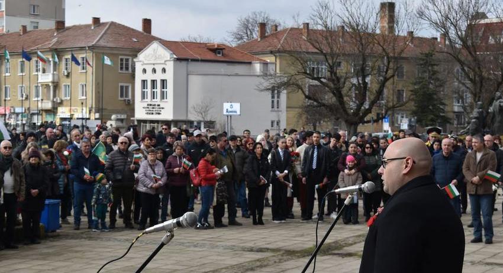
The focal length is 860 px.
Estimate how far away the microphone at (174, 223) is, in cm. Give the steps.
Opposite edges: (143, 230), (197, 221)
True size parallel to the image plane ≈ 31.4 cm
Apparent size = √((197 - 143)² + (230 - 221)²) = 55 px
Distance = focal length × true size / apparent size = 860 × 31.4 / 55 = 491.0 cm
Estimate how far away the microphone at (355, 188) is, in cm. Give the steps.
Opposite edges: (330, 192), (374, 190)
True size parallel to the image plane ≈ 30.8 cm
Apparent size = √((374 - 330)² + (192 - 190)²) = 44 px
Distance = focal length × true size / apparent size = 860 × 30.8 / 44 = 602.0 cm
